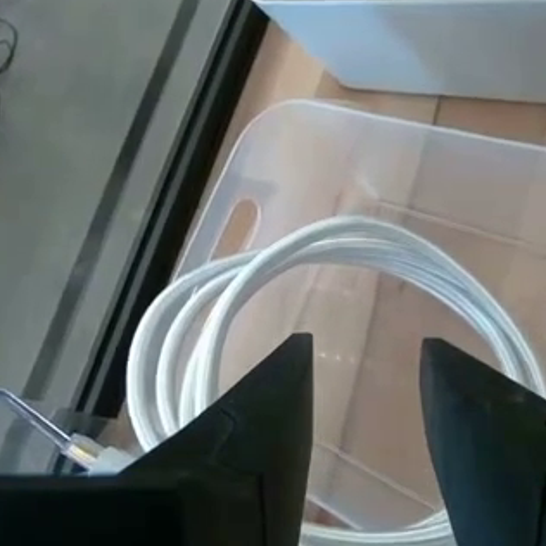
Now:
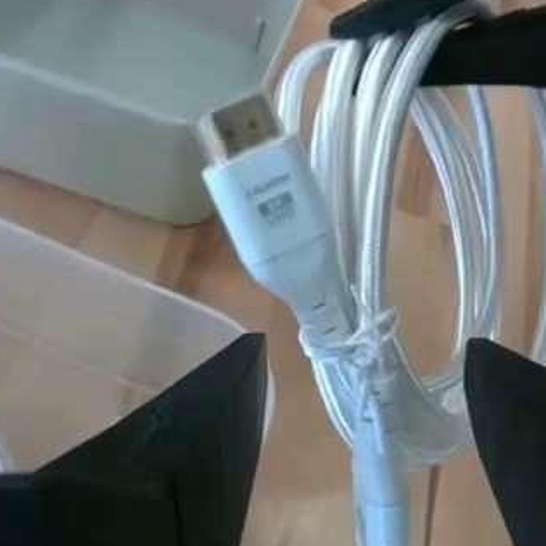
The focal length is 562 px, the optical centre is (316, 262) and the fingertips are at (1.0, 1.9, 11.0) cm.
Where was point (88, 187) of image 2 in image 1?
[538, 93]
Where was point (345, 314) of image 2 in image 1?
out of view
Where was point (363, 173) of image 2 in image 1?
out of view
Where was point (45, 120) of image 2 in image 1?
[503, 40]
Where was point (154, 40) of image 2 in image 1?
out of view
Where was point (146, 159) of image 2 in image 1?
out of view
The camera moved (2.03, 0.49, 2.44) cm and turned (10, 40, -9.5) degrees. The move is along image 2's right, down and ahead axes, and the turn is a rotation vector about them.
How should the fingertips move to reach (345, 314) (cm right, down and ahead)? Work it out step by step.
Match in image 1: out of view, so can't triangulate
Depth ≈ 12.0 cm
Right of the camera = (x − centre x) × depth / focal length = (345 − 316) × 12.0 / 562 = 0.6 cm
Down from the camera = (y − centre y) × depth / focal length = (314 − 262) × 12.0 / 562 = 1.1 cm
Offset = (right, down, depth) − fingertips = (0.6, 1.1, 12.0) − (1.0, 1.9, 11.0) = (-0.4, -0.8, 1.0) cm
Between the fingers? maybe
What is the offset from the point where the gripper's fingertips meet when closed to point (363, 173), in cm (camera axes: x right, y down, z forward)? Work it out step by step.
Match in image 1: out of view, so can't triangulate
Depth ≈ 12.7 cm
Right of the camera = (x − centre x) × depth / focal length = (363 − 316) × 12.7 / 562 = 1.1 cm
Down from the camera = (y − centre y) × depth / focal length = (173 − 262) × 12.7 / 562 = -2.0 cm
Offset = (right, down, depth) − fingertips = (1.1, -2.0, 12.7) − (1.0, 1.9, 11.0) = (0.1, -3.9, 1.7) cm
Between the fingers? no
